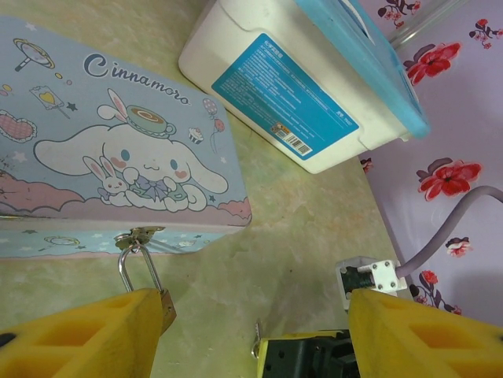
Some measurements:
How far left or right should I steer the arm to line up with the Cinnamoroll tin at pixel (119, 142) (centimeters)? 8.7 centimeters to the left
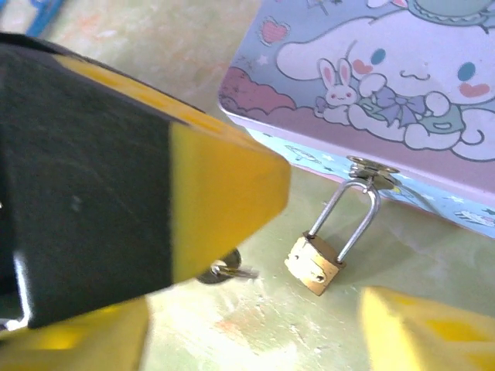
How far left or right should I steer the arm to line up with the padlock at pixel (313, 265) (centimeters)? 3.5 centimeters to the right
